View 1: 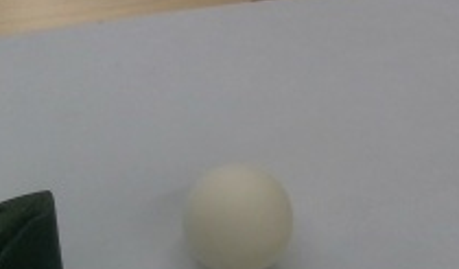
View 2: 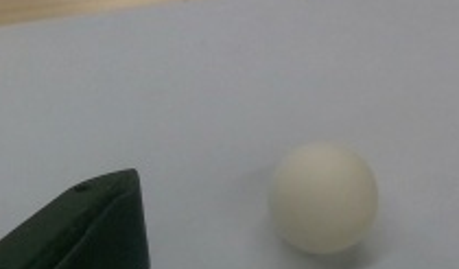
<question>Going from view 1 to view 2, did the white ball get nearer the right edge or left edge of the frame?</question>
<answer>Right edge</answer>
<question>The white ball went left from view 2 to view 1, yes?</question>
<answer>Yes</answer>
